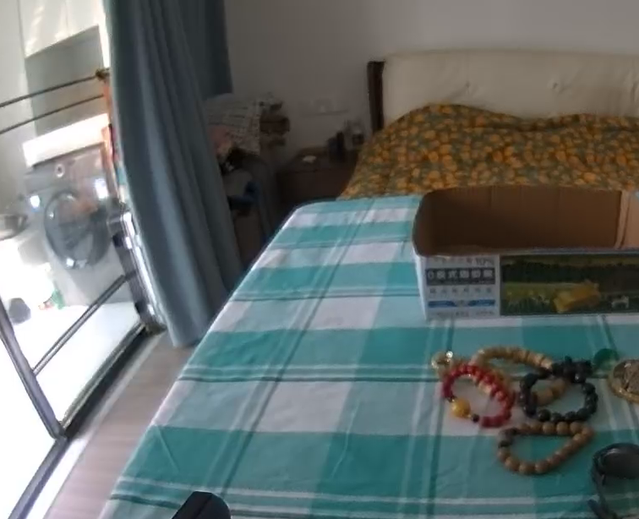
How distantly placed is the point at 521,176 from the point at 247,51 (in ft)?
5.567

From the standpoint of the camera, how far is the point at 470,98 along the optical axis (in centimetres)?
242.7

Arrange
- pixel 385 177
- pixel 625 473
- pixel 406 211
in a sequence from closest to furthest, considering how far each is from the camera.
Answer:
pixel 625 473 < pixel 406 211 < pixel 385 177

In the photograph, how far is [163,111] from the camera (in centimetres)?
190.5

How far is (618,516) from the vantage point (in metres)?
0.280

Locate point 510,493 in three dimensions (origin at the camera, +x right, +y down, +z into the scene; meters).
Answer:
(0.137, 0.172, 0.338)

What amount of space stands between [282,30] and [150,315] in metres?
1.631

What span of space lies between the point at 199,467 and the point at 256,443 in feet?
0.186

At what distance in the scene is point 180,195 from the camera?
199.9 centimetres

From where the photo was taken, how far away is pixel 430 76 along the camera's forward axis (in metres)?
2.467

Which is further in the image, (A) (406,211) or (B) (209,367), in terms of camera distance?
(A) (406,211)

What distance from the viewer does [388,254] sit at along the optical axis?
30.35 inches

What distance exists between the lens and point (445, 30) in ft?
8.168

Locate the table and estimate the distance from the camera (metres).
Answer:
(324, 467), 0.405 metres

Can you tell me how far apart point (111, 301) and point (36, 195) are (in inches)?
35.34

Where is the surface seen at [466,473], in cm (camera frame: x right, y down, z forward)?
(11.0, 16.5, 36.7)

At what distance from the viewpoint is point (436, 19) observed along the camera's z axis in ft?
8.126

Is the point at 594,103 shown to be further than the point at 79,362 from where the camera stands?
Yes
